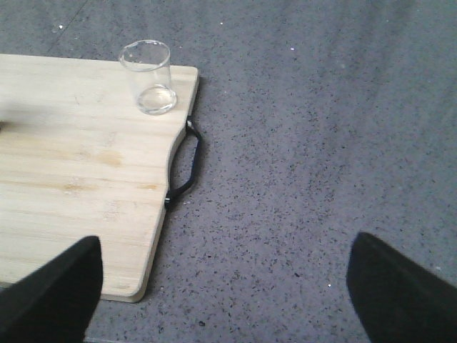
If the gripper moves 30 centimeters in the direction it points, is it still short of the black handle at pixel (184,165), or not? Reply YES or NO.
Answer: NO
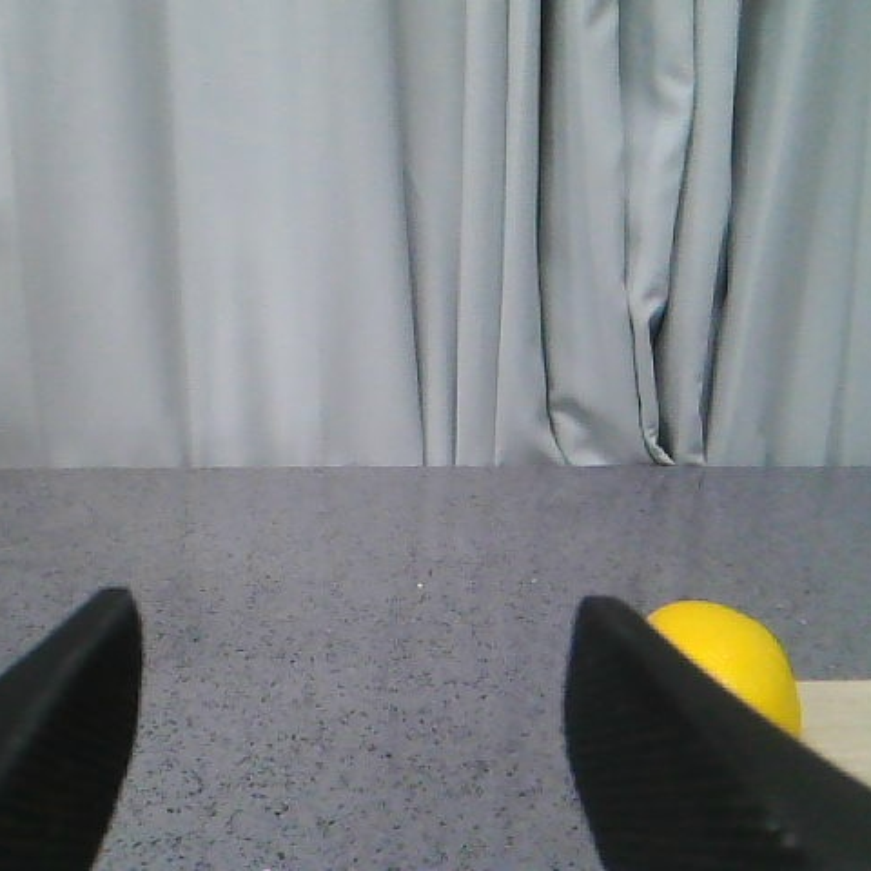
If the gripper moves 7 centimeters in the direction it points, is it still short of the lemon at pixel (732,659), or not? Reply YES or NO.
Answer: YES
